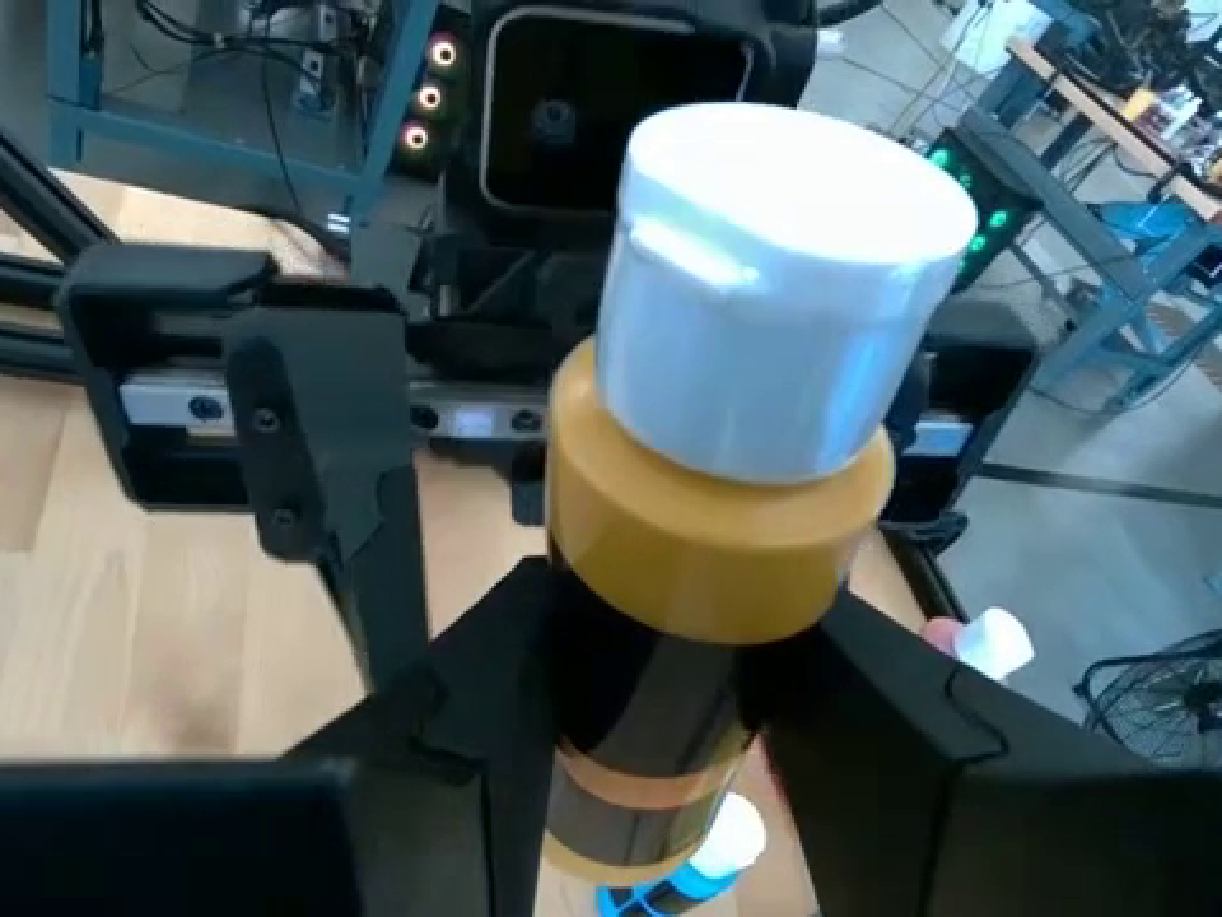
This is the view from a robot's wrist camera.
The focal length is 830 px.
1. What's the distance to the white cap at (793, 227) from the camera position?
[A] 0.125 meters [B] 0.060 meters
B
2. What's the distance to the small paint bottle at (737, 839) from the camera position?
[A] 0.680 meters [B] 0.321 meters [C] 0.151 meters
B
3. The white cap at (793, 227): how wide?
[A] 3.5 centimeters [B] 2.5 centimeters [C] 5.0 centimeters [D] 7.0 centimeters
B
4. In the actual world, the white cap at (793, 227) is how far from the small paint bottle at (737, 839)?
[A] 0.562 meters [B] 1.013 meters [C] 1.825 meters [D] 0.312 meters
D
